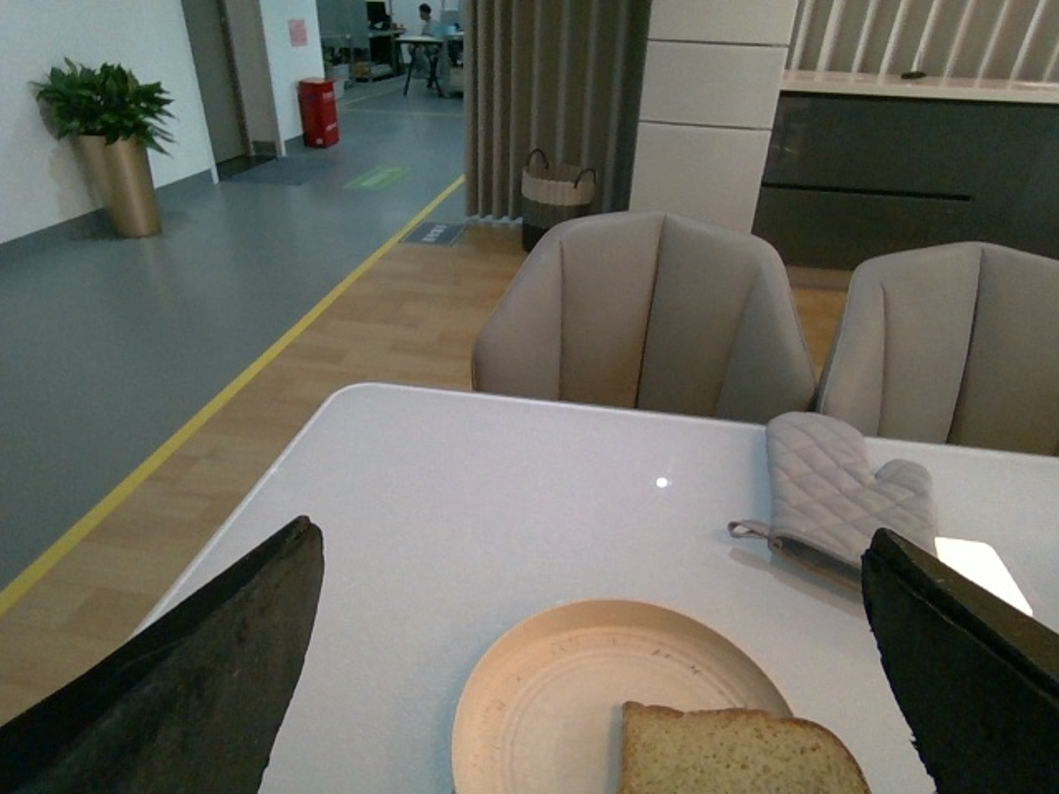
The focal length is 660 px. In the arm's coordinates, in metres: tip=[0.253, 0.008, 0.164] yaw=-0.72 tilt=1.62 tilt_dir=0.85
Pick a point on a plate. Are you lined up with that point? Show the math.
Plate: at (546, 697)
Where the gripper would land if lowered vertically: below the picture
Error right in the picture: about 0.016 m
Error up in the picture: about 0.238 m
Picture right, in the arm's axes = (cos(yaw), sin(yaw)) = (cos(-0.72), sin(-0.72)) = (0.752, -0.659)
Picture up, in the arm's axes = (-sin(yaw), cos(yaw)) = (0.659, 0.752)
Move = error right * picture right + error up * picture up = 0.016 * (0.752, -0.659) + 0.238 * (0.659, 0.752) = (0.169, 0.168) m
New position = tip + move = (0.253, 0.008) + (0.169, 0.168) = (0.422, 0.176) m
Distance to move = sqrt(0.169^2 + 0.168^2) = 0.238 m
Lined up (within 0.02 m)? 0.238 >= 0.02, so no
